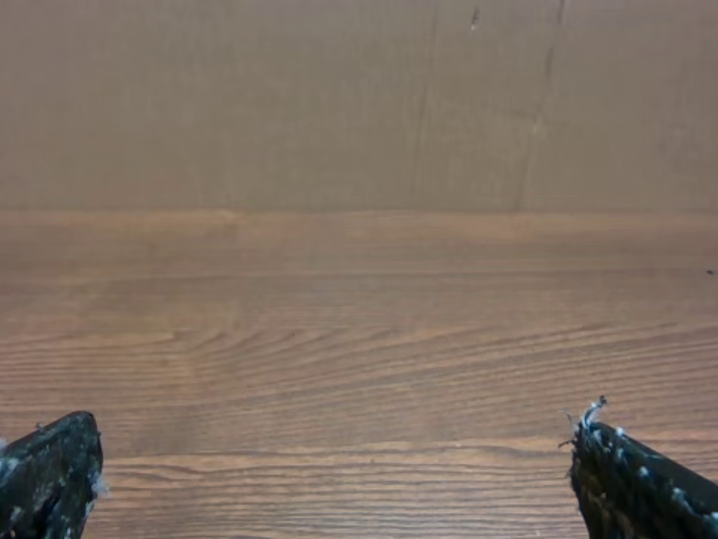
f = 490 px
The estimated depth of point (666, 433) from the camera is 33.0 centimetres.
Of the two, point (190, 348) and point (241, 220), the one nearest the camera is point (190, 348).
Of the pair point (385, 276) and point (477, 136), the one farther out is point (477, 136).
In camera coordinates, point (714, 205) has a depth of 69.4 centimetres.
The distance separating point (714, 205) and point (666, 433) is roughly 50.9 centimetres.
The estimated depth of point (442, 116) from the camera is 59.0 centimetres.
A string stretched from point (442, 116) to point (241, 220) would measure 27.2 centimetres.
